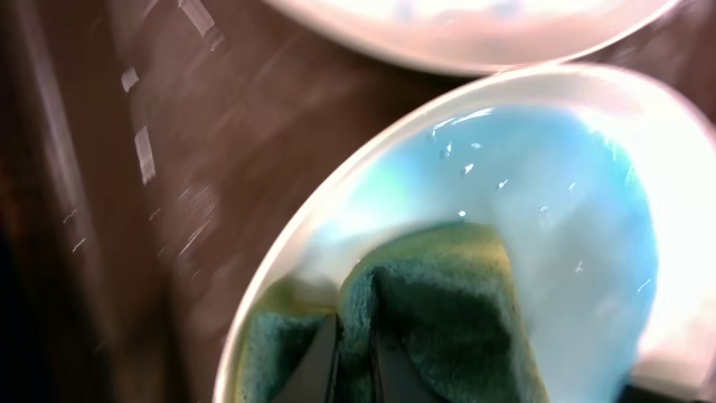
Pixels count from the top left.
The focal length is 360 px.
Please tell me the depth of the spot at (106, 254) as seen from the camera. Roughly is fine.
=> That's 9 centimeters.
From the camera, how far is the spot at (140, 369)? Roughly is fine.
=> Roughly 10 centimeters.
Estimate depth: the spot at (88, 341). Roughly is fine.
=> Estimated at 9 centimeters.
camera to the spot at (90, 211) distance pls
Roughly is fine.
=> Estimated at 8 centimeters.
What depth does the camera see the spot at (567, 93) at? Roughly is fine.
=> It's roughly 10 centimeters from the lens.
What distance is the spot at (144, 385) from the camera at? Roughly is fine.
=> About 10 centimeters from the camera.
What's the camera's distance to the spot at (139, 171)? Roughly is fine.
=> Looks like 9 centimeters.
Judging from the image, how far is the spot at (567, 93) from the spot at (139, 171)? Roughly is fine.
=> About 11 centimeters, straight-line.
